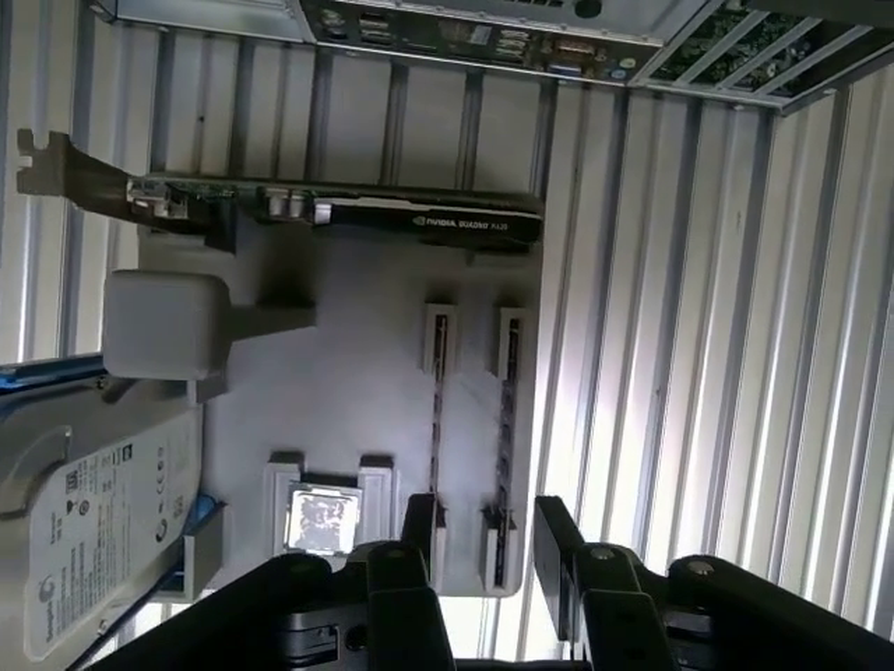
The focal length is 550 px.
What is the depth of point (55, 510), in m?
0.174
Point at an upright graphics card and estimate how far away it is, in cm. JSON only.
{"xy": [405, 213], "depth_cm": 20.9}
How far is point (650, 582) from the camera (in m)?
0.111
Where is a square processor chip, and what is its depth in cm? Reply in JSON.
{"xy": [320, 516], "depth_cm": 27.9}
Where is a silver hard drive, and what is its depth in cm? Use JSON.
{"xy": [97, 530], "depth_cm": 19.7}
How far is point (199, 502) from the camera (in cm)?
28.3
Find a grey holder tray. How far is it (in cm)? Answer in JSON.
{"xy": [335, 378], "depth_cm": 28.5}
